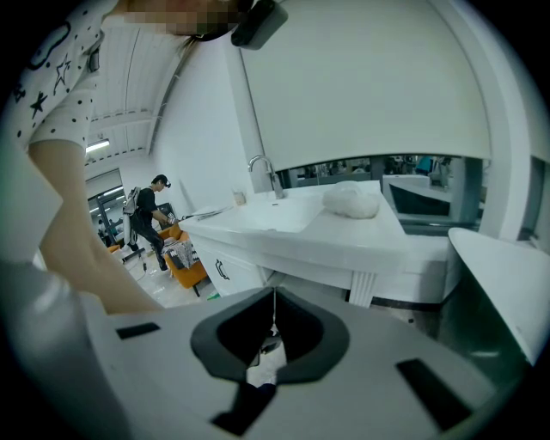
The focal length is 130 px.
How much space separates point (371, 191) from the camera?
1.524ft

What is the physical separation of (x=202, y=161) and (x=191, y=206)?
85.8 centimetres

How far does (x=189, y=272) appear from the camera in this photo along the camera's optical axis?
0.97 metres

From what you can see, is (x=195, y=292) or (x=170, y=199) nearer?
(x=195, y=292)

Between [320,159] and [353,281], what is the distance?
75.3 centimetres

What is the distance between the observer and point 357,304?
243mm

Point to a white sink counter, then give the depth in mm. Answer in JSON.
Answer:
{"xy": [344, 245], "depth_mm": 181}

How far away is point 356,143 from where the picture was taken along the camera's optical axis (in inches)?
23.82

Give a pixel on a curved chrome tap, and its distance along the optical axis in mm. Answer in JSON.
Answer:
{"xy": [277, 186], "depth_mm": 690}

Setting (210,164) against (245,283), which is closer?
(245,283)

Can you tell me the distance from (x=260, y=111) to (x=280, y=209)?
2.676 ft

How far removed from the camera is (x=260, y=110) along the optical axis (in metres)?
0.82

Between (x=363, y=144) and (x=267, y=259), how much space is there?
0.78m

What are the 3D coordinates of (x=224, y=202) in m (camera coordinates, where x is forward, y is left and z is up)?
(1.191, 0.496, 0.181)

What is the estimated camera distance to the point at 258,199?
0.91m

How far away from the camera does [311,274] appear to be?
295 mm

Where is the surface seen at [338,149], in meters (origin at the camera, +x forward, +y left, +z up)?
(0.674, -0.372, 0.432)

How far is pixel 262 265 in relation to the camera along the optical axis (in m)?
0.40

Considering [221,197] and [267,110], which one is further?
[221,197]
